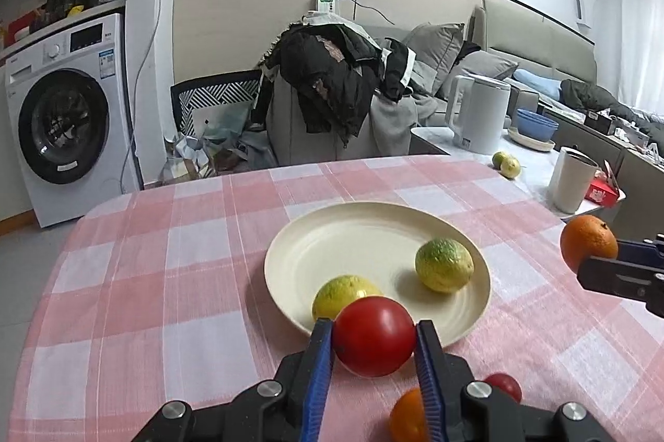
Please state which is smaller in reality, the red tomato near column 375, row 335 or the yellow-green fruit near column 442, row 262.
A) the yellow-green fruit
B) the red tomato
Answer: B)
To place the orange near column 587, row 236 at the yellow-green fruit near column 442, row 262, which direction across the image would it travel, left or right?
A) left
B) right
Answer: A)
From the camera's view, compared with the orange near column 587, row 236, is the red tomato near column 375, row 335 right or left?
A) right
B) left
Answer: B)
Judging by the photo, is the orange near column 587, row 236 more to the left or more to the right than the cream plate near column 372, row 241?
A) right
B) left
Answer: A)
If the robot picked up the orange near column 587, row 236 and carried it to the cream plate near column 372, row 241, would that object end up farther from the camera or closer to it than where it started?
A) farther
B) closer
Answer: A)
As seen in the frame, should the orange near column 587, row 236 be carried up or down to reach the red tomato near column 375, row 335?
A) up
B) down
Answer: B)
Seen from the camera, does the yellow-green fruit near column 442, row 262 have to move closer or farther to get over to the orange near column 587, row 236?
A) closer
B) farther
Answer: A)
